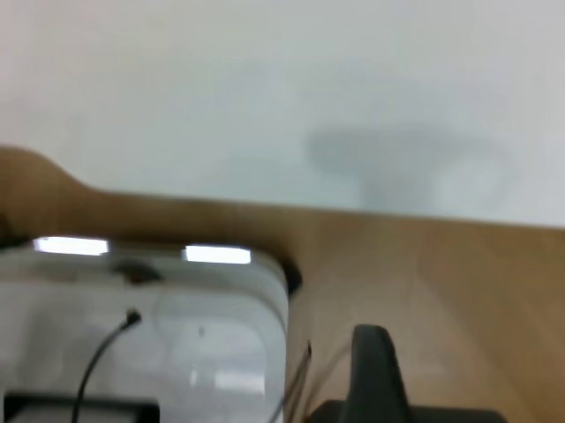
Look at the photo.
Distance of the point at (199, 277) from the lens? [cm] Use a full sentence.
Relative to the camera, the point at (199, 277) sits at a depth of 38.0 centimeters.
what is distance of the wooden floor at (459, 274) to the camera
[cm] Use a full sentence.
In this image, the depth of the wooden floor at (459, 274) is roughly 39.5 centimeters.
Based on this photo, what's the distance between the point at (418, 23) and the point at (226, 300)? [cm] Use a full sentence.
The distance of the point at (418, 23) from the point at (226, 300) is about 23.1 centimeters.
